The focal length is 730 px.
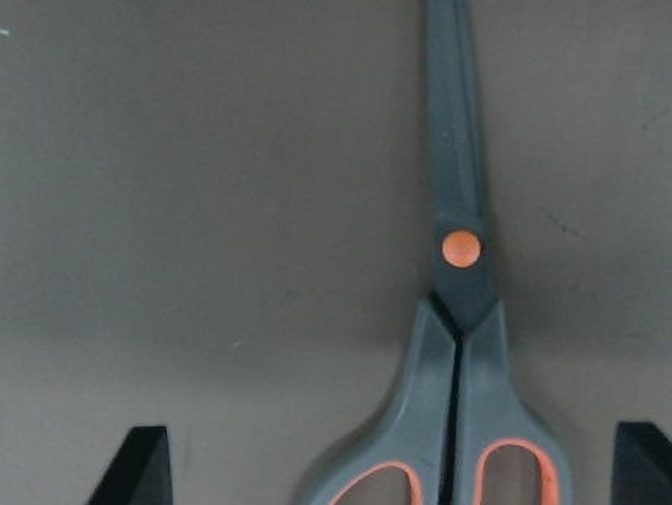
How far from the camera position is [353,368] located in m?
0.209

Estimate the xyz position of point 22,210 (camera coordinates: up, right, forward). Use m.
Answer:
(0.012, -0.088, 0.203)

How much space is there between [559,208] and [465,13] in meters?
0.058

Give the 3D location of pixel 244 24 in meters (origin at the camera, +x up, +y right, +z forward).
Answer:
(0.061, -0.024, 0.192)

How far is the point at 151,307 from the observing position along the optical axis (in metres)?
0.207

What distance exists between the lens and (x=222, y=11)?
191 millimetres

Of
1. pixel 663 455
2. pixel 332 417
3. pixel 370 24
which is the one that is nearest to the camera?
pixel 663 455

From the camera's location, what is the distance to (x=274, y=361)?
0.209 meters

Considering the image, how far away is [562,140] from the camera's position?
195 millimetres

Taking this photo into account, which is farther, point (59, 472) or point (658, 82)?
point (59, 472)

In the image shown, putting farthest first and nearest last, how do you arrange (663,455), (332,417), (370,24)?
(332,417)
(370,24)
(663,455)

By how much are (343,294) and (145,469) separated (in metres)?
0.087

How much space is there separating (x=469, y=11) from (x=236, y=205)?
8.1 cm

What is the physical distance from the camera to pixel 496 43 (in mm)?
191

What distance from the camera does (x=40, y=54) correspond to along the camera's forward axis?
0.640 feet

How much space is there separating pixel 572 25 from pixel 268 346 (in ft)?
0.394

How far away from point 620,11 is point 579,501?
0.138 meters

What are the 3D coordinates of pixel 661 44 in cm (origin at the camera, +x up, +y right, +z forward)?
(5.5, 8.5, 19.0)

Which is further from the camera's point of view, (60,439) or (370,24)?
(60,439)

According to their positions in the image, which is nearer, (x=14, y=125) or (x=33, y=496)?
(x=14, y=125)

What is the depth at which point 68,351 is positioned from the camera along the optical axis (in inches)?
8.29

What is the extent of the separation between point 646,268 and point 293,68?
4.37 inches

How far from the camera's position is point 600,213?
0.652 ft
